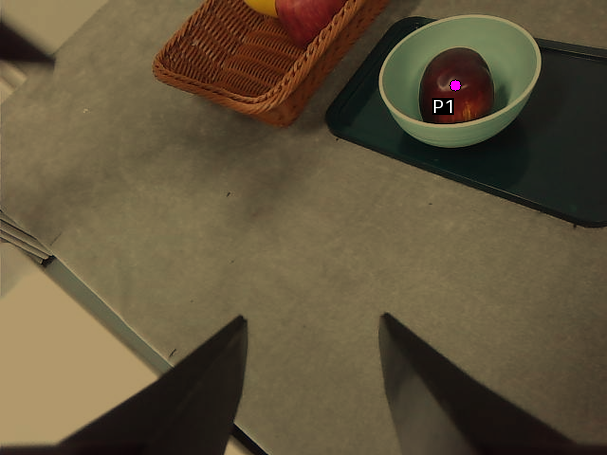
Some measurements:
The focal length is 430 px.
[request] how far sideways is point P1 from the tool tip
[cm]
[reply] Right 11.0 cm
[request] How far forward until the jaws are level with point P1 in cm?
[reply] About 24.0 cm
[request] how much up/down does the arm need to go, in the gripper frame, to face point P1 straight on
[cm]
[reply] Up 5.4 cm
